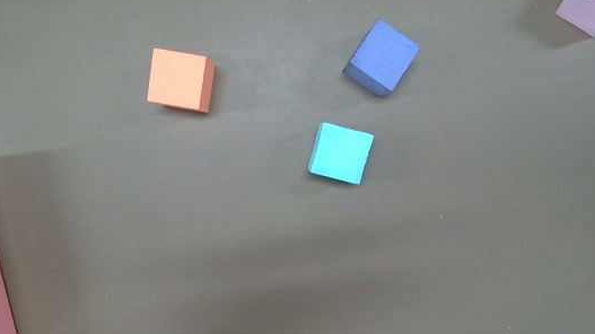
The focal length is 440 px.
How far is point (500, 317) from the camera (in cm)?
59.6
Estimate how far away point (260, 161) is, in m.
0.563
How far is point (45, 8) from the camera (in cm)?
53.4
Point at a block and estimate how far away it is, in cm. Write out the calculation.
Location: (386, 53)
Endpoints: (360, 44), (403, 73)
Size in pixels = √((403 - 360)² + (73 - 44)²) = 52 px
Actual size ≈ 5.8 cm
Distance = focal length · actual size / size in pixels = 440 · 5.8 / 52 = 49.1 cm
